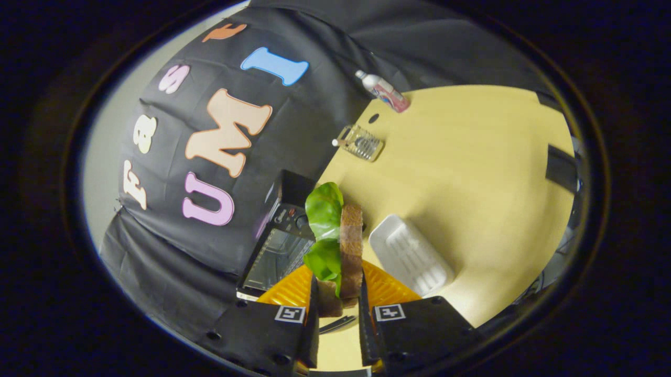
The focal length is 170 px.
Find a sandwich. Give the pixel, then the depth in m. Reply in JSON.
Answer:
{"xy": [350, 245], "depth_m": 0.100}

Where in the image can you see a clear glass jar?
(361,142)

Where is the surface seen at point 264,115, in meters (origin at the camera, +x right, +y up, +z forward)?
(-0.302, 0.370, 0.571)

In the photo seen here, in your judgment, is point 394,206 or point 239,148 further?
point 239,148

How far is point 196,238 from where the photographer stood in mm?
714

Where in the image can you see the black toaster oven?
[280,235]

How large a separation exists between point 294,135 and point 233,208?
1.603ft

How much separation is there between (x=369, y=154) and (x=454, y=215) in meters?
0.285

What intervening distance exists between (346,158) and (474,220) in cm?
50.5

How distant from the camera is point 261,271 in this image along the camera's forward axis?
404mm

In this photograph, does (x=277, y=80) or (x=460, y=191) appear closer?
(x=460, y=191)

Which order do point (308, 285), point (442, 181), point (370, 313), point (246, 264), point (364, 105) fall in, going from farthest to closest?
point (364, 105), point (246, 264), point (442, 181), point (308, 285), point (370, 313)

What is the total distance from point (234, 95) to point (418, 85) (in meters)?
0.876

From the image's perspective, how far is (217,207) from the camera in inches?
27.14

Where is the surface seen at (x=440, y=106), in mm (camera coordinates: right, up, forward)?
(258, 263, 323)

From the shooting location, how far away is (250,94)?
1.658ft

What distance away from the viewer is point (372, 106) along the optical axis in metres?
0.649

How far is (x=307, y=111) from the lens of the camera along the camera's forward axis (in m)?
0.618

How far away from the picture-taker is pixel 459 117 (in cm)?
26.5

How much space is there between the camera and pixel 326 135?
691mm

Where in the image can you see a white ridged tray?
(411, 254)

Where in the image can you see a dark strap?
[561,167]

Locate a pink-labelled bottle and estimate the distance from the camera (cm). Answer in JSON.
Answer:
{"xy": [385, 93], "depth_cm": 37.3}
